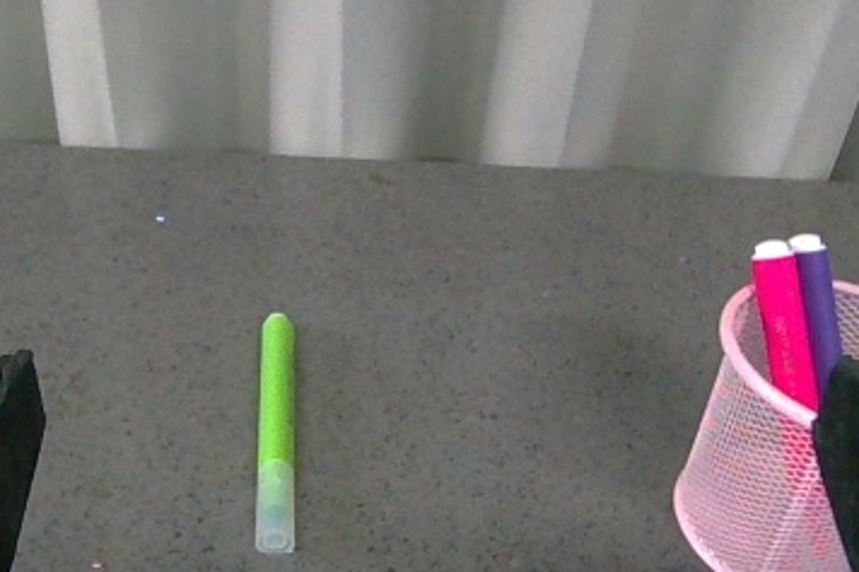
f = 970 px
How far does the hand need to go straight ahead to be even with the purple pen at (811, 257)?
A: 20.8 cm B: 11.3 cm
A: 20.8 cm
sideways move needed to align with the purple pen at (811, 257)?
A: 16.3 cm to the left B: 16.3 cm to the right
B: 16.3 cm to the right
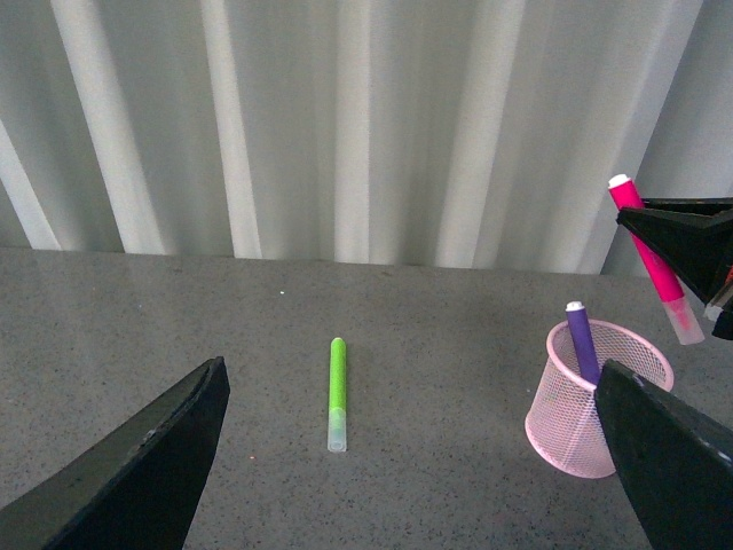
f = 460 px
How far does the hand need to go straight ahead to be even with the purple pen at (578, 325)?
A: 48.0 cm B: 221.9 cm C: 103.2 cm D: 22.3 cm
D: 22.3 cm
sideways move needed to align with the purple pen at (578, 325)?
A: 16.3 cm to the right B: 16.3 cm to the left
A: 16.3 cm to the right
